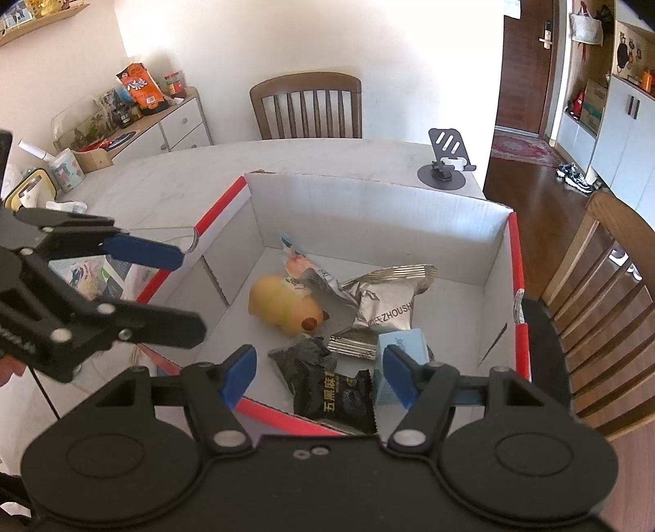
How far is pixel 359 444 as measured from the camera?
5.4 cm

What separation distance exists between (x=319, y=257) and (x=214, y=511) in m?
0.337

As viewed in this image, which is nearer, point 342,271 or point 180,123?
point 342,271

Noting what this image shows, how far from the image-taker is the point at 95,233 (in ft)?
0.521

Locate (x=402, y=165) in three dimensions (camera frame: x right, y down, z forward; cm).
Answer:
(14.1, -19.9, 49.3)

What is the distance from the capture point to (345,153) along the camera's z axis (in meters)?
0.542

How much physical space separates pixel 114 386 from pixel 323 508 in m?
0.071

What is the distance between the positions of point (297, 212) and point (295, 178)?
4.2 centimetres

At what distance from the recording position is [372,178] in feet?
1.560

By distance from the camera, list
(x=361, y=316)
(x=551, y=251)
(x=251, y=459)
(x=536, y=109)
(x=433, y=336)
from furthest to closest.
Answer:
(x=536, y=109)
(x=551, y=251)
(x=433, y=336)
(x=361, y=316)
(x=251, y=459)

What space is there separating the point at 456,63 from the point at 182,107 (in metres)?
1.123

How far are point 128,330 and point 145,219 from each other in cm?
47.8

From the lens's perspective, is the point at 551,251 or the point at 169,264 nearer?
the point at 169,264

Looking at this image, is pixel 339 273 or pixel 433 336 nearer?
pixel 433 336

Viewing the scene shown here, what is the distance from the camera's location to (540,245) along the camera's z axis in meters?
1.336

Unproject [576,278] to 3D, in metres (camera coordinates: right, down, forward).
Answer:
(1.242, -0.008, 1.100)

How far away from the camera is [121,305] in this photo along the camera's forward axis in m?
0.106

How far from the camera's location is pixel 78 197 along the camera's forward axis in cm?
65.4

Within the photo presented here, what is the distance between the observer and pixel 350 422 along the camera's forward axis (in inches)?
8.39

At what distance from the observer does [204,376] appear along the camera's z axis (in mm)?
84

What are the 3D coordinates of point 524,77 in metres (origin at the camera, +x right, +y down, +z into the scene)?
(1.832, -1.829, 1.828)

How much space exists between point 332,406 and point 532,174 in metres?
2.391

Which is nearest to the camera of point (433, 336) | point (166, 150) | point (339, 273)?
point (433, 336)
